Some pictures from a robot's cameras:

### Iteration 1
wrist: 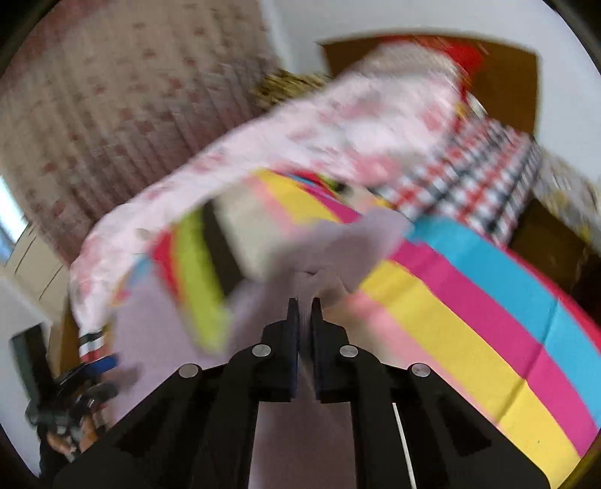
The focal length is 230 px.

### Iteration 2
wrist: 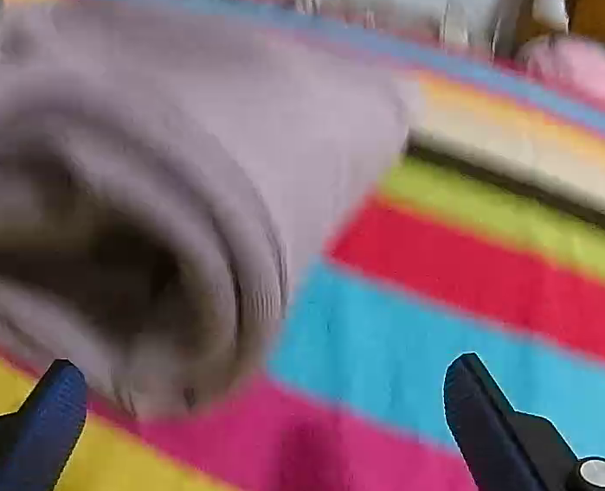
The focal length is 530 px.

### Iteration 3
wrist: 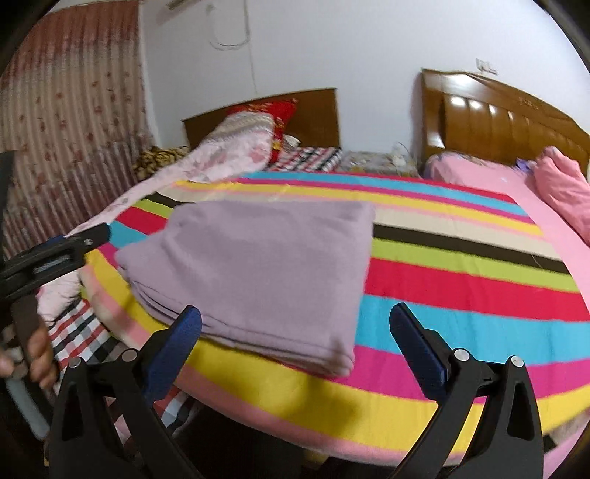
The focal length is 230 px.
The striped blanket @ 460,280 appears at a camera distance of 23.4 cm.
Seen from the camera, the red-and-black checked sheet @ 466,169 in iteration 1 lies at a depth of 55.6 cm.
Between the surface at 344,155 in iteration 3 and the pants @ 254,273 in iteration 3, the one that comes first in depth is the pants @ 254,273 in iteration 3.
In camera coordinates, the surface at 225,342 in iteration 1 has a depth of 20.7 cm.
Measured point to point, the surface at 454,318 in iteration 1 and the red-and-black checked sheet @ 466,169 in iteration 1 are 61.9 cm apart.
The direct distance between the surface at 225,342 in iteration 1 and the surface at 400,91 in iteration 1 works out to 92.9 cm.
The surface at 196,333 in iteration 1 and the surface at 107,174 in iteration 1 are 173.3 cm apart.
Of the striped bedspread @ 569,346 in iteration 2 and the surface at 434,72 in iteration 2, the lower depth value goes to the striped bedspread @ 569,346 in iteration 2.
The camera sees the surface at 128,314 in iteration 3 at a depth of 24.0 cm.
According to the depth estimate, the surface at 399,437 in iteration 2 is 17.0 cm from the camera.
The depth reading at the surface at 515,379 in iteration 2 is 19.5 cm.
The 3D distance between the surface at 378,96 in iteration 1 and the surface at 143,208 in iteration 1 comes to 94.8 cm.
